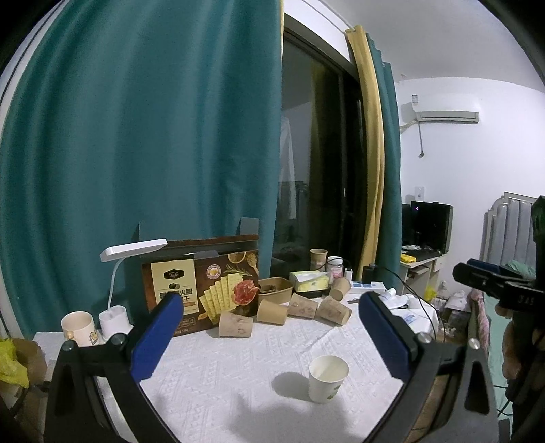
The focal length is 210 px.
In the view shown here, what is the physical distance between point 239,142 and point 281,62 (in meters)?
0.35

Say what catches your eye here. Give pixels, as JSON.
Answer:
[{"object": "white paper cup", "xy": [329, 378]}]

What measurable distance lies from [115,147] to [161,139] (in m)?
0.13

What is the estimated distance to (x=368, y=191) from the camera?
1150 millimetres

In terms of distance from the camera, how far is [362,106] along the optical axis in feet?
3.82

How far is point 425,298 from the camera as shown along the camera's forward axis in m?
1.49

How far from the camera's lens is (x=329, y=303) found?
0.58m

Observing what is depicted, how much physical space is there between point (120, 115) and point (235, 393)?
0.70m

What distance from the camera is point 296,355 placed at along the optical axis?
1.432 ft

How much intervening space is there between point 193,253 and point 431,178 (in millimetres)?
2349

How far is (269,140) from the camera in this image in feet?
2.04

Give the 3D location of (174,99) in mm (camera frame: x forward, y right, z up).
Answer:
(459, -270, 372)

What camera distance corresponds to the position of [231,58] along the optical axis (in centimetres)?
53.4

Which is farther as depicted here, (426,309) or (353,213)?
(353,213)

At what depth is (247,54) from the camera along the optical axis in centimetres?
52.9

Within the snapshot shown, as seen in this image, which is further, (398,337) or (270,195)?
(270,195)

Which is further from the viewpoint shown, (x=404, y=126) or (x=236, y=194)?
(x=404, y=126)

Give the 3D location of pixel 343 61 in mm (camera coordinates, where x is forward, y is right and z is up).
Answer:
(1067, 531, 1224)
